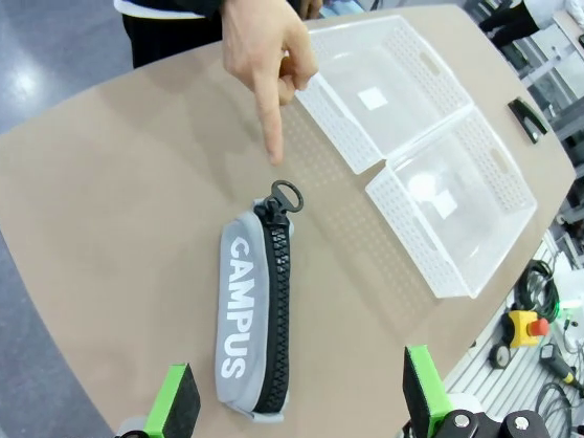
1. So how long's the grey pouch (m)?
Looks like 0.213 metres.
